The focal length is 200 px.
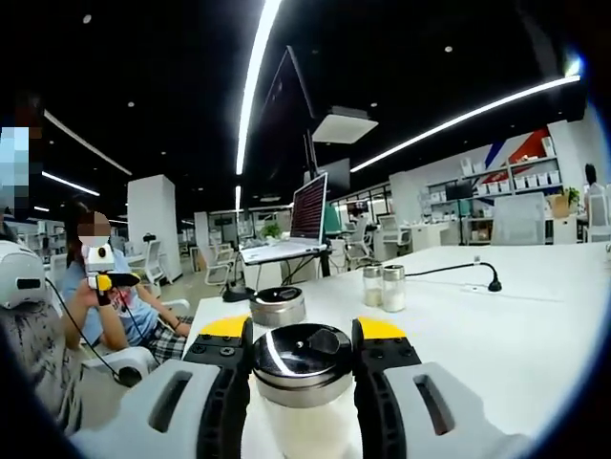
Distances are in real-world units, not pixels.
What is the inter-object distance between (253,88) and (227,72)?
0.505m

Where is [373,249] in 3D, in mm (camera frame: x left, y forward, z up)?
(-1516, 4155, -448)

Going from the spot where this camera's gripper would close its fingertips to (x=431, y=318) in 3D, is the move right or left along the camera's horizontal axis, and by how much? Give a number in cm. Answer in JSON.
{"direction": "right", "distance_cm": 21.4}

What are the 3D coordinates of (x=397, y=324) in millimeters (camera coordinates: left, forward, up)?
(-163, 293, -167)

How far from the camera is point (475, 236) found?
10.956 feet

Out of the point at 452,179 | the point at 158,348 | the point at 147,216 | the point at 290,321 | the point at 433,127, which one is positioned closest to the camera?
the point at 290,321

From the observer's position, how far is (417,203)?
15.775ft

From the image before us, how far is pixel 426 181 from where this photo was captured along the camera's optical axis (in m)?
4.604

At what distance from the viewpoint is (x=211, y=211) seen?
17.117 feet

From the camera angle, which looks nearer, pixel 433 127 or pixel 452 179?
pixel 433 127

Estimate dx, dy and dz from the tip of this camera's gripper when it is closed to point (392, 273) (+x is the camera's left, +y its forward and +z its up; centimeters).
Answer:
(-15.8, 22.2, -3.1)

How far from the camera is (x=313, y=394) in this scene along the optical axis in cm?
6.5

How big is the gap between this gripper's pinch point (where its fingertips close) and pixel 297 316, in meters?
0.058

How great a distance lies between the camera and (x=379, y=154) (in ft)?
13.873

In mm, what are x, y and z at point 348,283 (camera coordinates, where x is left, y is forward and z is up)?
(-141, 599, -171)

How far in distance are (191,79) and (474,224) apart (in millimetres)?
5953

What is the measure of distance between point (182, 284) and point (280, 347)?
170.79 inches

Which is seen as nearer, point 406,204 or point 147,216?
point 147,216

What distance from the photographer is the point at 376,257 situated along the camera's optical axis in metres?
3.972

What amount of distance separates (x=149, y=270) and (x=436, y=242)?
14.417ft

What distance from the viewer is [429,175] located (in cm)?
451.8

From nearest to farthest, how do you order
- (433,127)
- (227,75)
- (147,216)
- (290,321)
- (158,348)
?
(290,321) → (158,348) → (227,75) → (433,127) → (147,216)

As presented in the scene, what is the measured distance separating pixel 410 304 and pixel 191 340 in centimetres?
44.3

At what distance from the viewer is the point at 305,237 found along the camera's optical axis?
0.751 metres

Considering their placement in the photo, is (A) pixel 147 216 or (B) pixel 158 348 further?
(A) pixel 147 216

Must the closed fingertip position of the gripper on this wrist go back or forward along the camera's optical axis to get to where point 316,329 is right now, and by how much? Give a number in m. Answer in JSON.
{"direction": "back", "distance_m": 0.027}

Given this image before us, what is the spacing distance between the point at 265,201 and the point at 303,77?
495.4 centimetres
